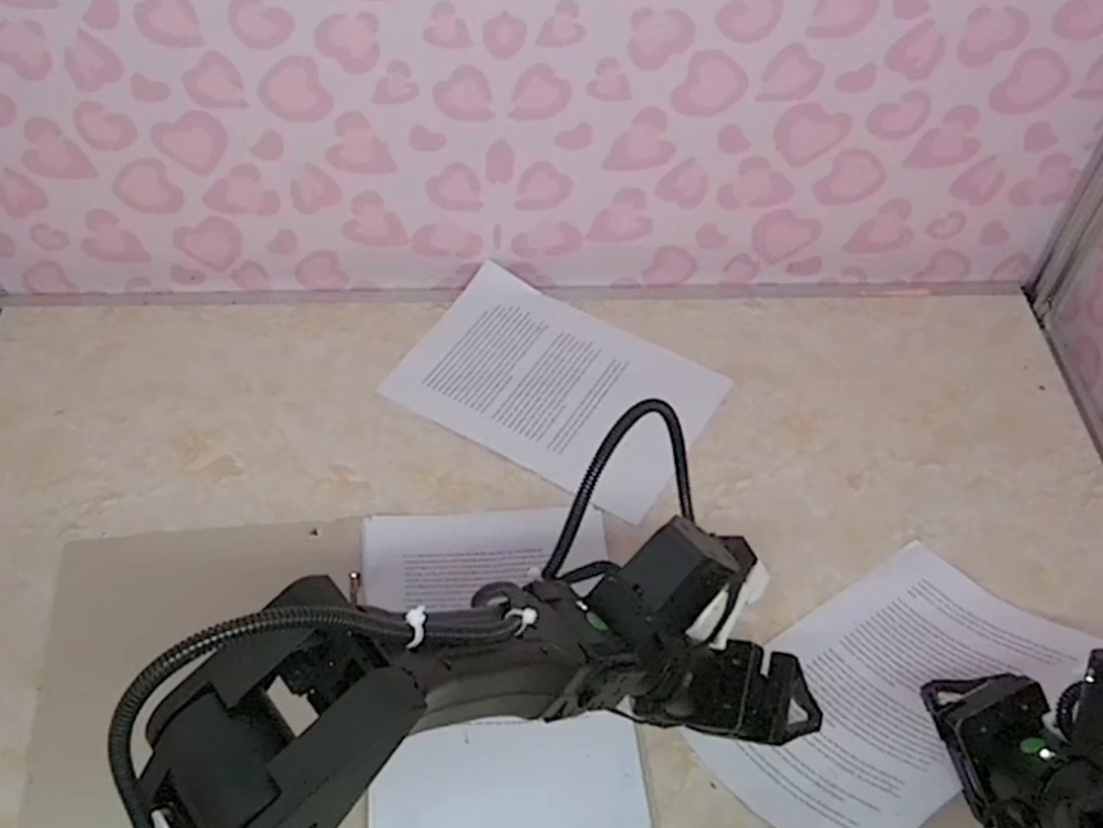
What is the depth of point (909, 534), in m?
1.039
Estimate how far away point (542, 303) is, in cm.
123.4
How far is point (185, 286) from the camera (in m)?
1.261
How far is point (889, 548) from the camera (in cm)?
103.6
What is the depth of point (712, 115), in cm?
110.4
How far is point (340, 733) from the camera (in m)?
0.532
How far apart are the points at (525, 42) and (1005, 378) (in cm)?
59.4
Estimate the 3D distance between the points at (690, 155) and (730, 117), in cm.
5.5
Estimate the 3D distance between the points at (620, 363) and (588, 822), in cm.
47.3
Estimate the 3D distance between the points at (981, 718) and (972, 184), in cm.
61.9
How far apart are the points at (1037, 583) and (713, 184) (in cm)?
48.1
